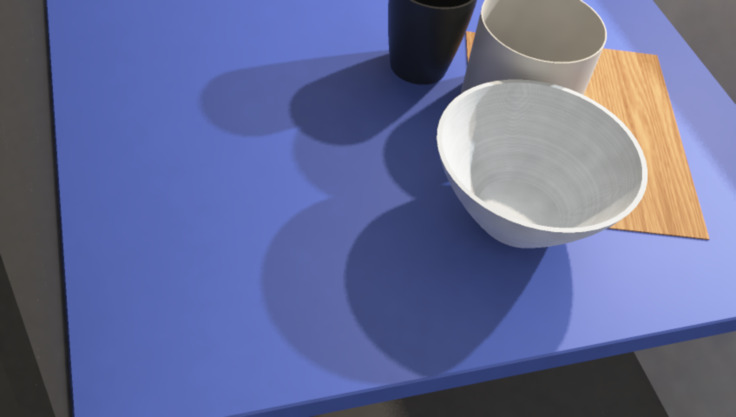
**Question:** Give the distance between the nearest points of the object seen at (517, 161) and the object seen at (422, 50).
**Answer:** approximately 10 centimeters

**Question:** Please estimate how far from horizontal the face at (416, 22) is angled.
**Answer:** approximately 86°

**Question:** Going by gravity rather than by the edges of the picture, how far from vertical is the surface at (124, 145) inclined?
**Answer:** approximately 90°

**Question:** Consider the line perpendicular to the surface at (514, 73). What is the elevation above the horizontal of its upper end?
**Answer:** approximately 0°

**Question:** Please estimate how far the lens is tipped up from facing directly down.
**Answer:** approximately 42°

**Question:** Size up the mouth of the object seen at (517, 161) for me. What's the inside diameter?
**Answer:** approximately 19 centimeters

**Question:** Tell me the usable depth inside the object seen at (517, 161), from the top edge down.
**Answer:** approximately 9 centimeters

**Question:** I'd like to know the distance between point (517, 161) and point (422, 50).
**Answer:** approximately 17 centimeters

